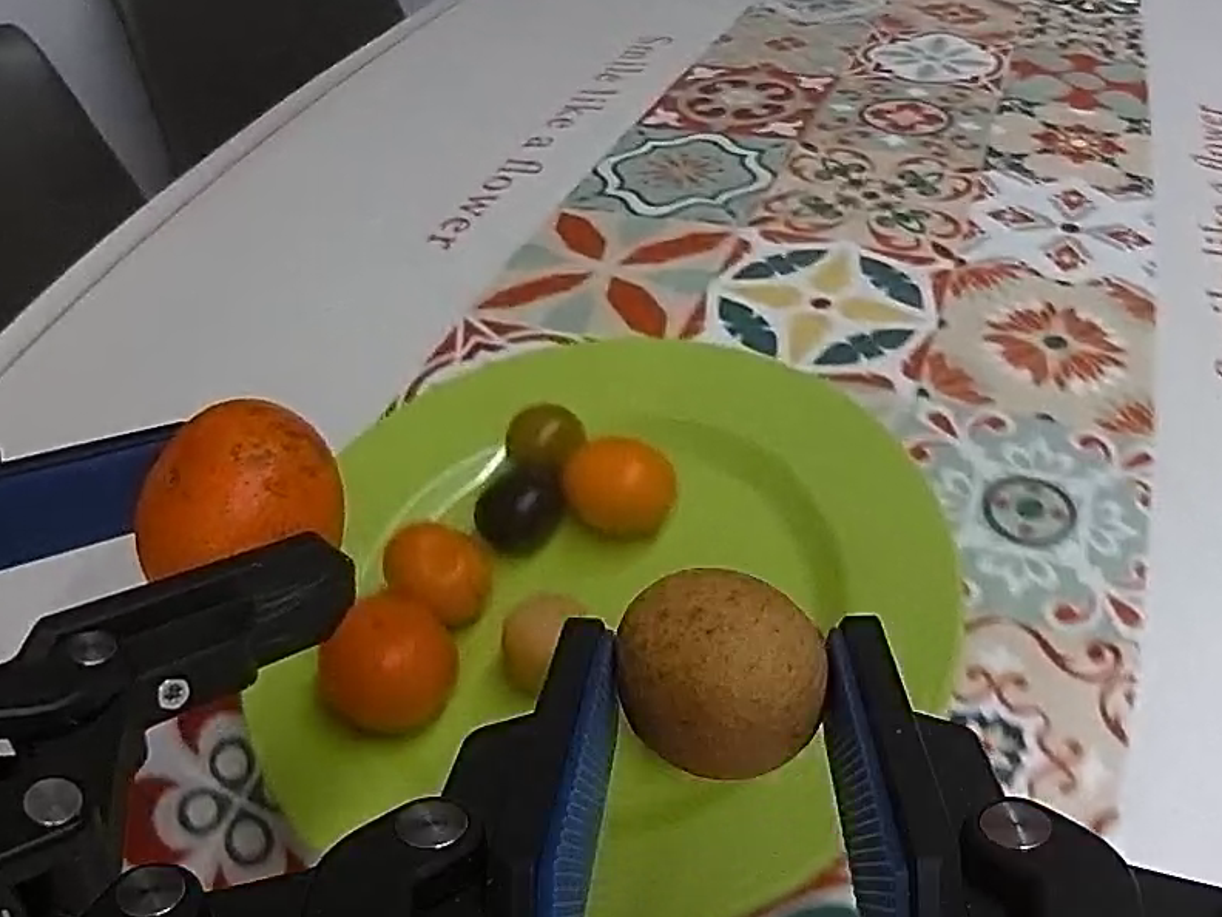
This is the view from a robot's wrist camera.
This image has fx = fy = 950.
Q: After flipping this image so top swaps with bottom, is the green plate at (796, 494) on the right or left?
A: right
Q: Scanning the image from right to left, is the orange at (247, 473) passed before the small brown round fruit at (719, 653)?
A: no
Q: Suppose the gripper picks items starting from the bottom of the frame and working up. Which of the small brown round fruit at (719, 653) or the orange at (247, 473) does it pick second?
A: the orange
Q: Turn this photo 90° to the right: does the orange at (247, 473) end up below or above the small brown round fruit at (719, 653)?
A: above
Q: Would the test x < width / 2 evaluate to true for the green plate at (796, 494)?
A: no
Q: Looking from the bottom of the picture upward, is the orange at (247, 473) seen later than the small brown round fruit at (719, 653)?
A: yes
